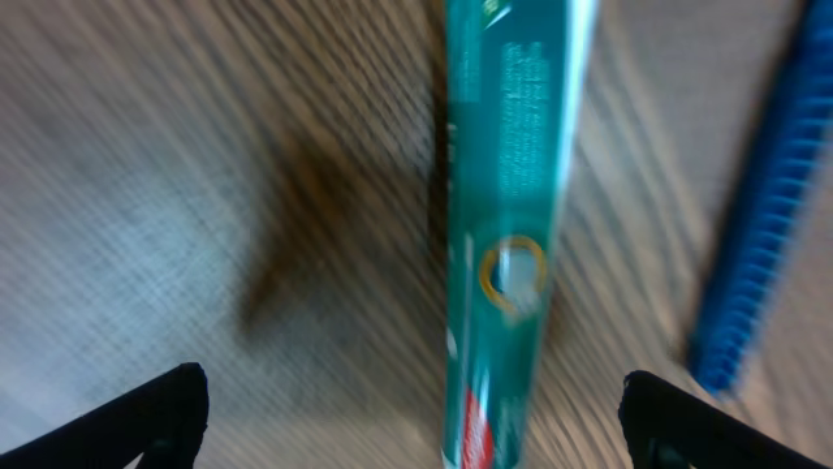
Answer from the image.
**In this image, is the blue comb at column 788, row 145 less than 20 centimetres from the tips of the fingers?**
yes

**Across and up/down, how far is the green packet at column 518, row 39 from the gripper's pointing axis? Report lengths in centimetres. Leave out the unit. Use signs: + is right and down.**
(+1.9, -7.1)

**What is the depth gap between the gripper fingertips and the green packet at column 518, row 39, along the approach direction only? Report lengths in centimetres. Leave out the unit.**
1.4

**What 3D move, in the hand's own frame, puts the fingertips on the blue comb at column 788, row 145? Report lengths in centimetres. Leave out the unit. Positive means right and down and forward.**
(+8.7, -4.8, +2.6)

